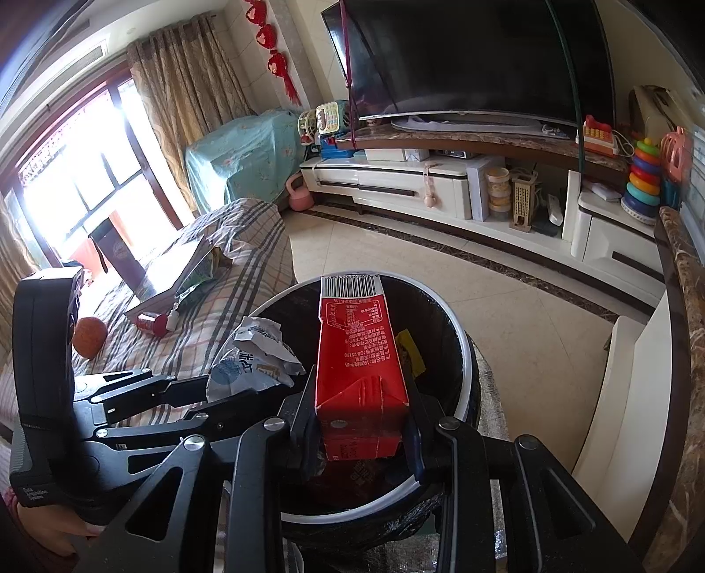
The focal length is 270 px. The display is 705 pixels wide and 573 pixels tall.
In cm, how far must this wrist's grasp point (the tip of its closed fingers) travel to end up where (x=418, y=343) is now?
11.9

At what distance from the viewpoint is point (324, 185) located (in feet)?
4.952

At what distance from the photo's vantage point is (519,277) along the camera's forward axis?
823mm

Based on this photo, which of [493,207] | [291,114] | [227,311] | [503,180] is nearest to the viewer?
[227,311]

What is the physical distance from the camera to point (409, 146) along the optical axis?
93.8cm

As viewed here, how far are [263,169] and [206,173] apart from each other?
510 millimetres

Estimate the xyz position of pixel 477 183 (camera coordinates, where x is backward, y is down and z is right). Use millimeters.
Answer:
(-827, -420, 420)

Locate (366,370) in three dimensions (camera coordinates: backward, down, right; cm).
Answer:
(-9.4, 2.4, 0.3)

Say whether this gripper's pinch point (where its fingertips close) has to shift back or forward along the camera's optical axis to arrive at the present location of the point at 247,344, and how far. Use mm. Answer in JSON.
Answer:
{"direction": "forward", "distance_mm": 29}

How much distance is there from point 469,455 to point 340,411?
42mm

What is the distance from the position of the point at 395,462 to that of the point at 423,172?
1.016m

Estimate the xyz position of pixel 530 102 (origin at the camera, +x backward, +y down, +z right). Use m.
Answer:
(-0.590, -0.682, 0.587)

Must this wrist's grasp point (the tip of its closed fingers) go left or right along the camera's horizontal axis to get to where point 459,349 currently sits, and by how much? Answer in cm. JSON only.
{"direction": "right", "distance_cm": 5.9}

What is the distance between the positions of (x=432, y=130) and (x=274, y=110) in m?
1.520

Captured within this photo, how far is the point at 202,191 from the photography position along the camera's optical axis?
180.2 cm

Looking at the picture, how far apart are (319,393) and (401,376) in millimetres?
29

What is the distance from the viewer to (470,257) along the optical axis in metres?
0.969

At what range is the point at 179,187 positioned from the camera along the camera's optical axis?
188.2cm

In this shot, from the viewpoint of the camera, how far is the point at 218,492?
57 mm

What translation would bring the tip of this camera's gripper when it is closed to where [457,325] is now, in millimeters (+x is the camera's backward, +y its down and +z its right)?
(-32, -22, 61)

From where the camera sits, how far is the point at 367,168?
1.167 meters

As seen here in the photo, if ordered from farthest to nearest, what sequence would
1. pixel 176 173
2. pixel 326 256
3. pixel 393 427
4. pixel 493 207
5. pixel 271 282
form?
pixel 176 173 > pixel 326 256 > pixel 493 207 > pixel 271 282 > pixel 393 427

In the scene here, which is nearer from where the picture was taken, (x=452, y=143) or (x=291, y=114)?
(x=452, y=143)

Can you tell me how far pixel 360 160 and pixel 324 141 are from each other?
374mm

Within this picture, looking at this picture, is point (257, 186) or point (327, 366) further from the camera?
point (257, 186)

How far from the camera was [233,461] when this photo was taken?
0.063m

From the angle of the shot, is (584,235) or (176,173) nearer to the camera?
(584,235)
